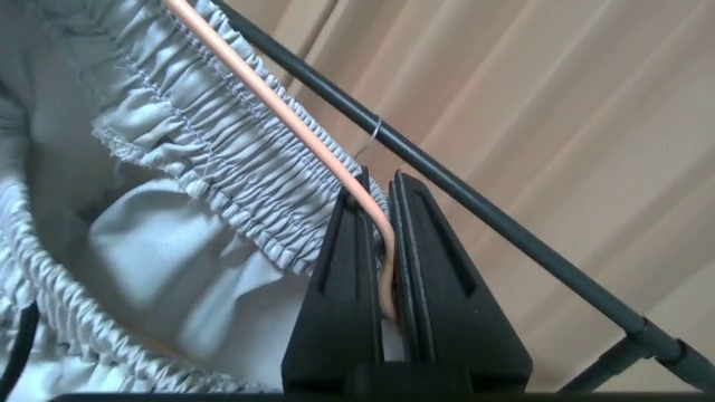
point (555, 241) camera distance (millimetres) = 597
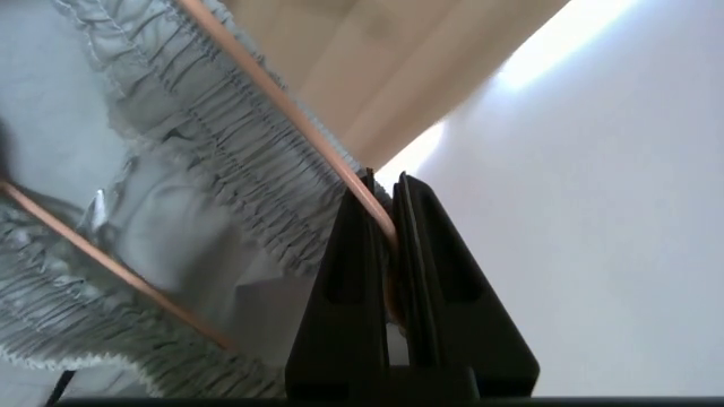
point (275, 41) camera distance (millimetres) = 770
